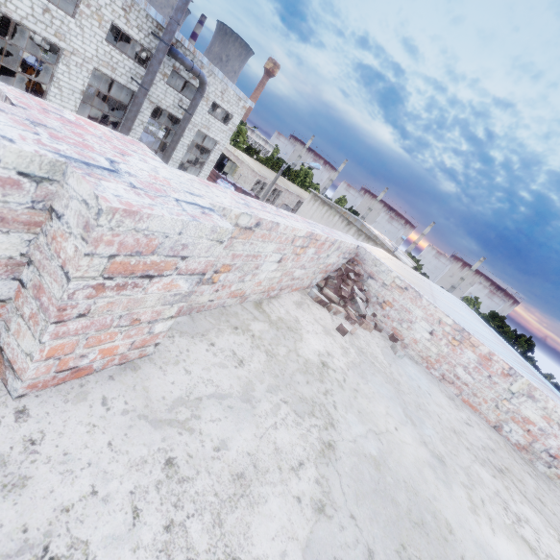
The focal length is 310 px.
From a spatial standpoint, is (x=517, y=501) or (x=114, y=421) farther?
(x=517, y=501)

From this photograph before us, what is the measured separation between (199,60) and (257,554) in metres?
27.0

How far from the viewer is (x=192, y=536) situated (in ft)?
3.38

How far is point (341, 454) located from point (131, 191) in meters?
1.82

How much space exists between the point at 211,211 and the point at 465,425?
4.01 m

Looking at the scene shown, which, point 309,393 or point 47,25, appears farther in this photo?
point 47,25

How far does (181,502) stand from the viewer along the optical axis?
109 cm

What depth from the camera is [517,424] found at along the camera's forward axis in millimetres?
4170

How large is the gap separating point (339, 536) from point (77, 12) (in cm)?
2286

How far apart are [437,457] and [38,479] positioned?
2.81 meters

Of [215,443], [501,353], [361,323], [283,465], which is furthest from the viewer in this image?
[501,353]

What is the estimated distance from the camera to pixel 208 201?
1407 mm

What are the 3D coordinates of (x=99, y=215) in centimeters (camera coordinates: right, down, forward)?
(-47, -17, 79)

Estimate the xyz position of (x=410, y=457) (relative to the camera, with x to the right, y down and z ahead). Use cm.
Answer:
(99, 135, 232)

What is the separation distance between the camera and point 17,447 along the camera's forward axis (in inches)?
36.6

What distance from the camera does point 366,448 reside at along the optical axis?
81.4 inches

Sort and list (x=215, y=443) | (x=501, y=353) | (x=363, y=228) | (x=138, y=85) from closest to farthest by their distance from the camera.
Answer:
1. (x=215, y=443)
2. (x=501, y=353)
3. (x=138, y=85)
4. (x=363, y=228)

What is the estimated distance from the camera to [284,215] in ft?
8.12

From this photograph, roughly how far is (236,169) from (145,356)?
2059 inches

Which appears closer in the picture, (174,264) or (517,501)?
(174,264)

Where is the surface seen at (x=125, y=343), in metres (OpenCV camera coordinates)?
(-0.66, 0.27, 1.29)

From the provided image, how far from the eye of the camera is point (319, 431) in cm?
190

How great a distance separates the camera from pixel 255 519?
3.98ft
